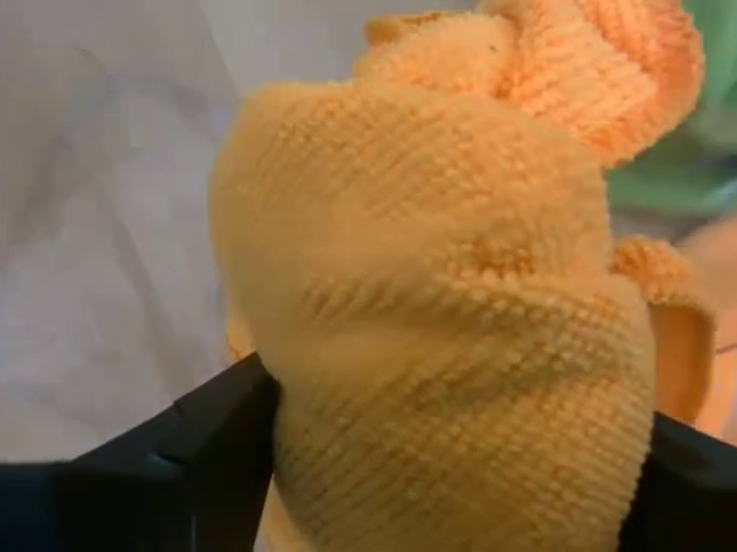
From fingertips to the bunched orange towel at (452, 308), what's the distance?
0.048 m

